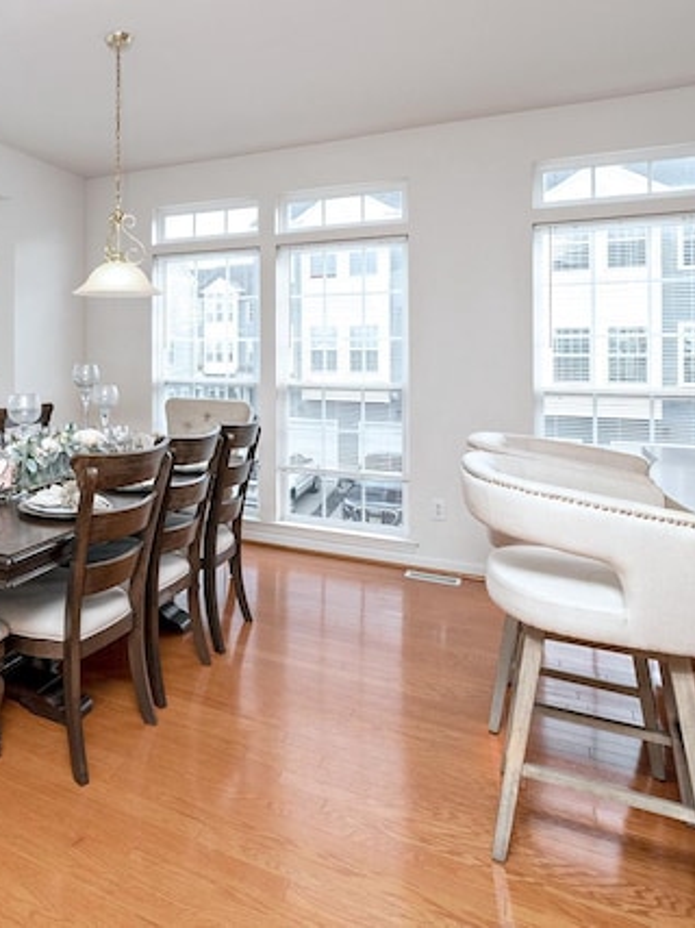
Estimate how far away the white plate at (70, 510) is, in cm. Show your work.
Edges: (17, 507), (113, 507)
Physical size ≈ 33.1 cm
Size in pixels = 113 - 17 = 96 px
Focal length ≈ 700 px
Depth = focal length · physical size / size in pixels = 700 · 33.1 / 96 = 241.4 cm
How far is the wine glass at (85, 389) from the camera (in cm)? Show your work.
Edges: (85, 362), (85, 424)
Physical size ≈ 28.3 cm
Size in pixels = 424 - 362 = 62 px
Depth = focal length · physical size / size in pixels = 700 · 28.3 / 62 = 319.5 cm
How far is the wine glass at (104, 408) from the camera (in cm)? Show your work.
Edges: (104, 383), (104, 429)
Physical size ≈ 20.5 cm
Size in pixels = 429 - 383 = 46 px
Depth = focal length · physical size / size in pixels = 700 · 20.5 / 46 = 312.0 cm
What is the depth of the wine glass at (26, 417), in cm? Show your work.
Edges: (24, 392), (24, 436)
Physical size ≈ 18.2 cm
Size in pixels = 436 - 392 = 44 px
Depth = focal length · physical size / size in pixels = 700 · 18.2 / 44 = 289.5 cm
